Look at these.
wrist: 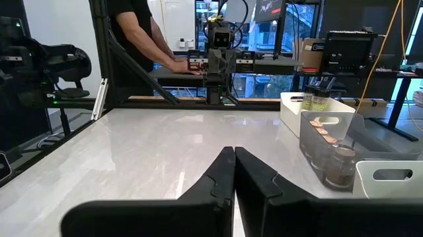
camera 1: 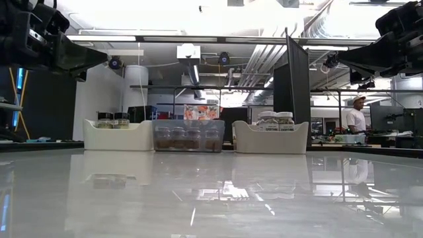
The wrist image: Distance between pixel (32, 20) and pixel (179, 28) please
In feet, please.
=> About 5.3 ft
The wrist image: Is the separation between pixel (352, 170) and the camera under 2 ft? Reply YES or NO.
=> YES
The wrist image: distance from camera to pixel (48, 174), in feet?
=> About 1.3 ft
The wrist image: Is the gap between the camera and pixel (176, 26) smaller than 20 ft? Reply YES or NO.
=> YES
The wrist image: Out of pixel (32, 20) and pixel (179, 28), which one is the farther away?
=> Pixel (179, 28)
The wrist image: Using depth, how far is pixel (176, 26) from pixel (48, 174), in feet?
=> About 9.7 ft
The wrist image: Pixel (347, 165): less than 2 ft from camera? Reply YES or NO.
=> YES
